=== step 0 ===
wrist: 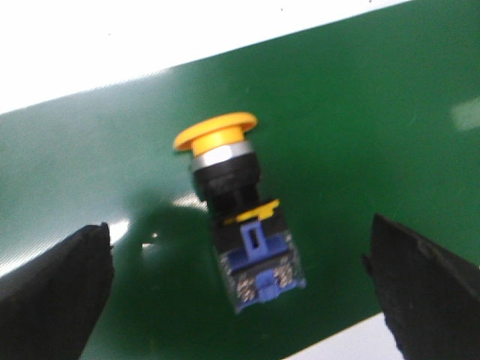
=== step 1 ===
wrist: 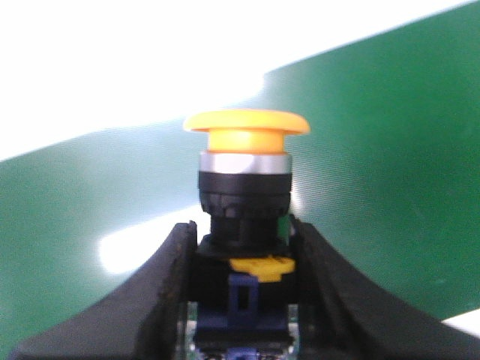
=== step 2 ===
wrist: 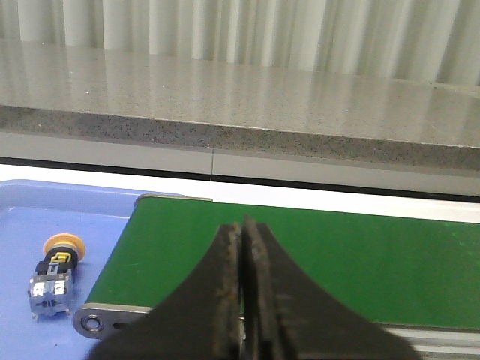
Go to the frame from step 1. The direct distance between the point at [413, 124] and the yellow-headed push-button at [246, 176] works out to 0.136 meters.
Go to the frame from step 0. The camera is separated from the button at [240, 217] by 0.148 meters.
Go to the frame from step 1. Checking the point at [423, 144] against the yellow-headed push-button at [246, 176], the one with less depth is the yellow-headed push-button at [246, 176].
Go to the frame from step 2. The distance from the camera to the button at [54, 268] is 0.324 meters.
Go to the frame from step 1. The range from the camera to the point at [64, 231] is 0.206 meters.
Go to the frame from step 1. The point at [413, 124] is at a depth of 0.203 meters.
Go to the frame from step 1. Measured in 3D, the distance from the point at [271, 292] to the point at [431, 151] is 0.142 meters.
